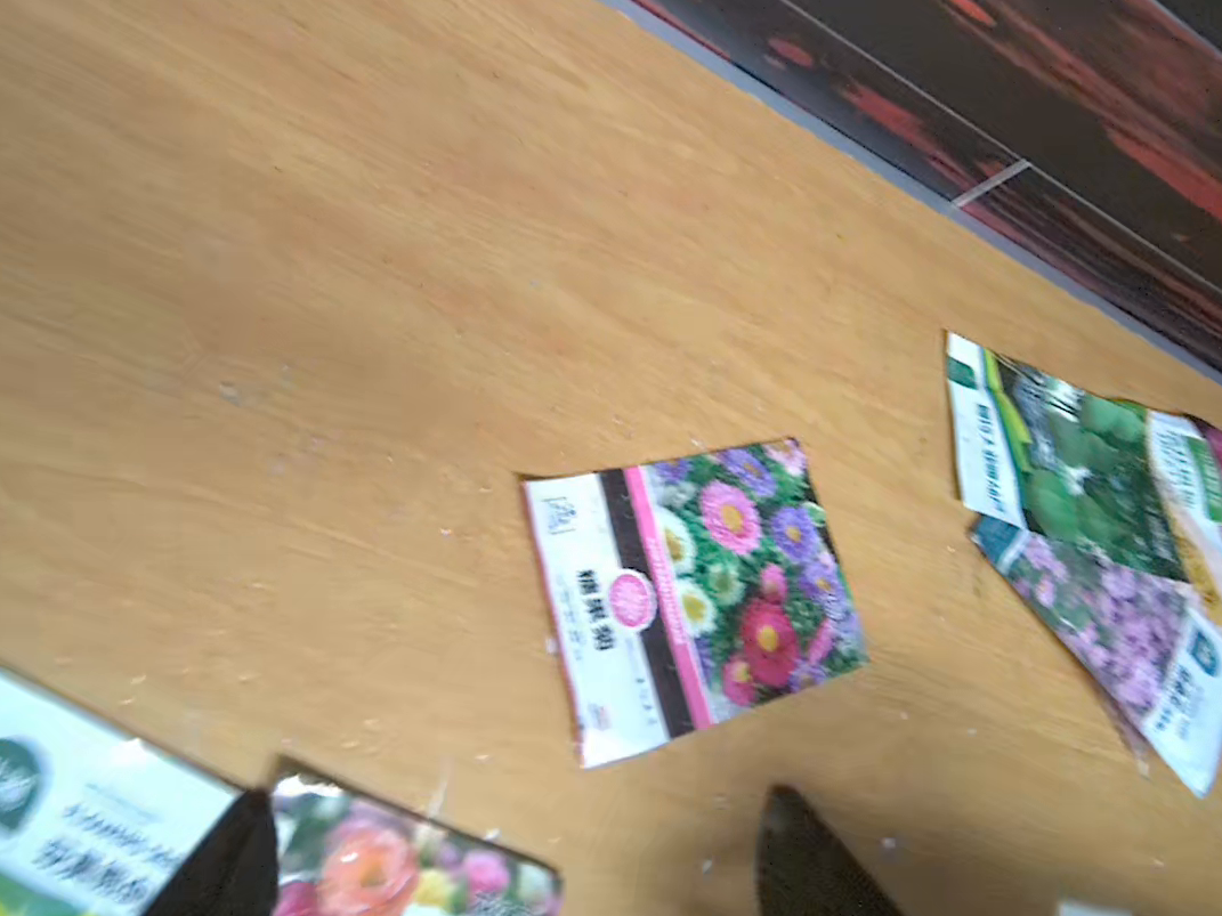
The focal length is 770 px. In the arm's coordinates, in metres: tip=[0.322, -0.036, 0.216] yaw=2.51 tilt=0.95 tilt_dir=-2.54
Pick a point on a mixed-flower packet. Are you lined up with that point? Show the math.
Mixed-flower packet: pixel (692, 564)
Spot straight below the gripper: (256, 772)
Offset right in the picture: about 0.192 m
Offset up in the picture: about 0.081 m
Picture right, in the arm's axes = (cos(yaw), sin(yaw)) = (cos(2.51), sin(2.51)) = (-0.807, 0.590)
Picture up, in the arm's axes = (-sin(yaw), cos(yaw)) = (-0.590, -0.807)
Move = offset right * picture right + offset up * picture up = 0.192 * (-0.807, 0.590) + 0.081 * (-0.590, -0.807) = (-0.203, 0.048) m
Target = tip + move = (0.322, -0.036) + (-0.203, 0.048) = (0.119, 0.012) m
Distance to move = sqrt((-0.203)^2 + 0.048^2) = 0.209 m
Lined up (within 0.02 m)? 0.209 >= 0.02, so no
